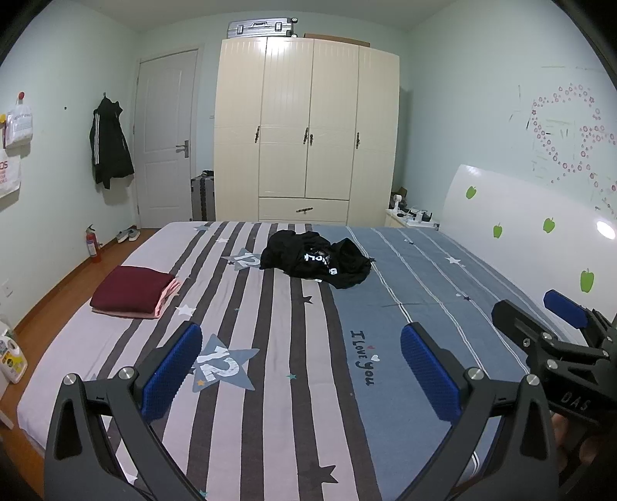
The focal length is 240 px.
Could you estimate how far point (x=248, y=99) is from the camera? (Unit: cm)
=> 157
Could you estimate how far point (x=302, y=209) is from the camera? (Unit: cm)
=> 200
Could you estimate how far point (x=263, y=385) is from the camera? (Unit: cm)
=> 46
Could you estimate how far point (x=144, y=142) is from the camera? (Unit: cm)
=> 204
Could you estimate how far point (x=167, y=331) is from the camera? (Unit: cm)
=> 57
